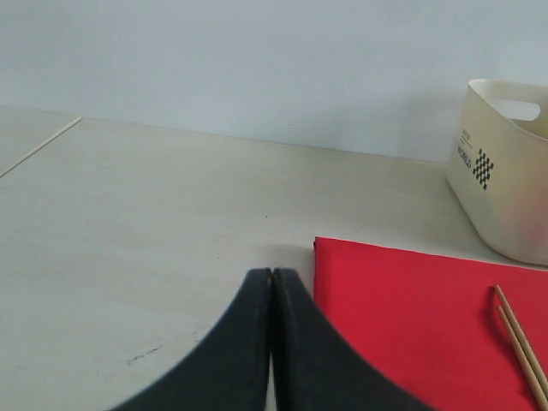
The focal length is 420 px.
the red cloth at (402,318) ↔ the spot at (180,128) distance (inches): 18.5
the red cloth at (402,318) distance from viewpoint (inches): 14.4
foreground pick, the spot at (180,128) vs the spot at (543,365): spot at (543,365)
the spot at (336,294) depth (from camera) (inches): 15.1
